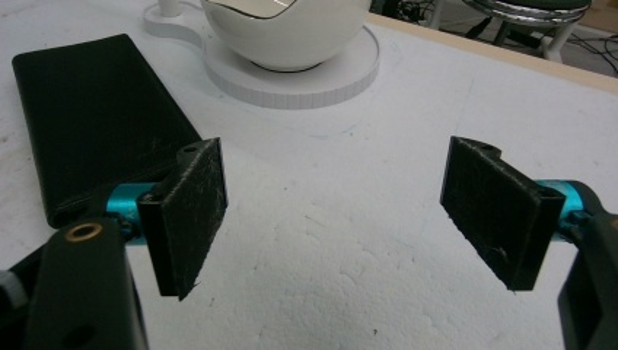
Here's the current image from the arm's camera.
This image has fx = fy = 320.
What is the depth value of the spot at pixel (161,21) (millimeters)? 321 mm
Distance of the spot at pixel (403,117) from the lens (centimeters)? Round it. 26 cm
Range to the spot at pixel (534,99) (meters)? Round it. 0.28 m
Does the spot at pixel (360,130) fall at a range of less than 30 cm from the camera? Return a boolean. True
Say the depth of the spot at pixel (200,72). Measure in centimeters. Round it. 29 cm
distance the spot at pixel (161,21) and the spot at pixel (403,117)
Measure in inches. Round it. 10 in
